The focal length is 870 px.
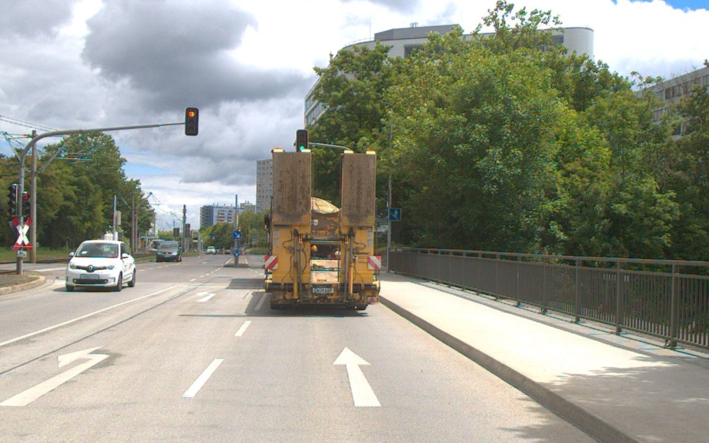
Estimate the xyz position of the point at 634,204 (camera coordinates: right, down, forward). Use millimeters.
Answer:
(12112, -676, 37879)

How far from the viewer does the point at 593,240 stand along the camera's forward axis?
36958 millimetres

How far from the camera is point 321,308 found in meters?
21.2

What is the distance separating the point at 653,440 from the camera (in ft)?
21.0

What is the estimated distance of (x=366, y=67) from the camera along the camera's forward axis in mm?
55047

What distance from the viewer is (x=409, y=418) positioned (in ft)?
25.8

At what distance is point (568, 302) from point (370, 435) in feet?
35.4

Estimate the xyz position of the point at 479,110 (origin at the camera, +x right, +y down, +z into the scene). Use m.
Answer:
(4.94, -4.17, 34.73)

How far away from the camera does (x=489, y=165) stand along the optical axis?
33.1m

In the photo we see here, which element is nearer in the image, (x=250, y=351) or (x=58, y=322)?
(x=250, y=351)

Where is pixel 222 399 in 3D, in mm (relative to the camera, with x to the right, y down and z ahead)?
(-1332, 1713, 8733)

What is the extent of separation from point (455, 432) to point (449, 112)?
32065mm

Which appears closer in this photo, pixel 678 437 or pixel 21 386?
pixel 678 437

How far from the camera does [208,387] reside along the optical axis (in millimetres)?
9414

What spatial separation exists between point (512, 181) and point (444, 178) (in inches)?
108

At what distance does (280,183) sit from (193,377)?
8.78 m

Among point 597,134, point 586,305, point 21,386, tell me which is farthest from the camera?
point 597,134

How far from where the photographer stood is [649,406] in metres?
7.76

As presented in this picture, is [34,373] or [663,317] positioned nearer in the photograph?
[34,373]

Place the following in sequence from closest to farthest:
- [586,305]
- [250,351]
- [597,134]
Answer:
[250,351], [586,305], [597,134]

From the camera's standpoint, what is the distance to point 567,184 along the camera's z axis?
131 feet

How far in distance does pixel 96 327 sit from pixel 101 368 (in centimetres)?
541

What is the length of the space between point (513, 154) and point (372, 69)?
23.4 meters
